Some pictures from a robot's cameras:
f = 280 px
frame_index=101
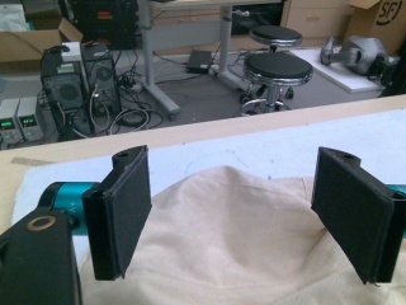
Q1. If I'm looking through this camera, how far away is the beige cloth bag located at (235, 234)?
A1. 0.24 metres

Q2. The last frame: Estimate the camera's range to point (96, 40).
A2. 2.45 metres

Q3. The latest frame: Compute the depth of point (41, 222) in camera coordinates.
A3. 0.06 metres

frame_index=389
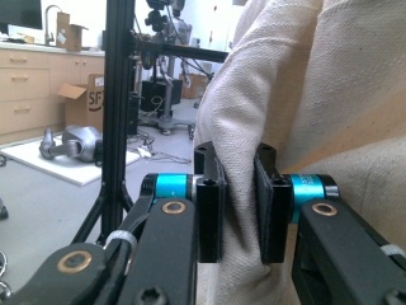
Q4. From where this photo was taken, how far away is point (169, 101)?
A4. 3.82 metres

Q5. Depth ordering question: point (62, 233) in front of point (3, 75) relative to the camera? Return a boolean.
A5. true

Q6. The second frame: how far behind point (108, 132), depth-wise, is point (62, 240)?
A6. 0.19 metres

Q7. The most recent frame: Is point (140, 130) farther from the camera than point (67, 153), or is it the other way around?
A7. point (140, 130)

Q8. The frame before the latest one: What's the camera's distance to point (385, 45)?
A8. 2.63 metres

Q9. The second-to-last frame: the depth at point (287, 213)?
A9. 0.23 metres

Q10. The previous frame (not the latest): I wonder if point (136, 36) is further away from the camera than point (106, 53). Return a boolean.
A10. true

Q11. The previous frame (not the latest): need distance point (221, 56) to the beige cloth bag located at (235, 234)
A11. 1.95 metres

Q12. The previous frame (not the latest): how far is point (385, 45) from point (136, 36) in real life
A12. 2.38 metres

